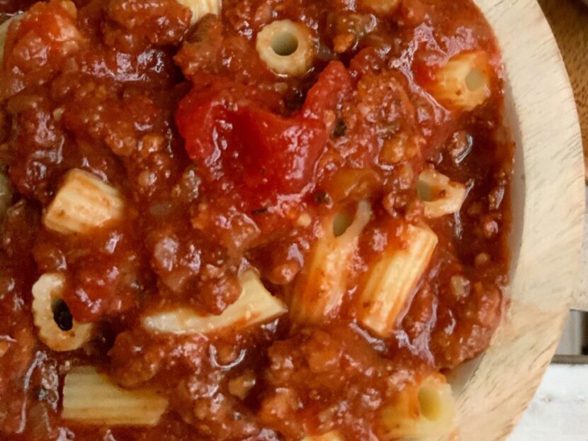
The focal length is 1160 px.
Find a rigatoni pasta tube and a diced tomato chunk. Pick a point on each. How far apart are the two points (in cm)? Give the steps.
Rigatoni pasta tube: pixel (230, 317), depth ~ 22.9 cm
Diced tomato chunk: pixel (259, 137), depth ~ 22.3 cm
Difference in the image plane ~ 3.6 cm
Depth difference = 22.9 - 22.3 = 0.6 cm
Straight-line distance = sqrt(difference in the image plane**2 + depth difference**2) = sqrt(3.6**2 + 0.6**2) = 3.6 cm
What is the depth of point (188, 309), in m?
0.229
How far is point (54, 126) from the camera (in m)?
0.233
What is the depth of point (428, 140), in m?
0.247
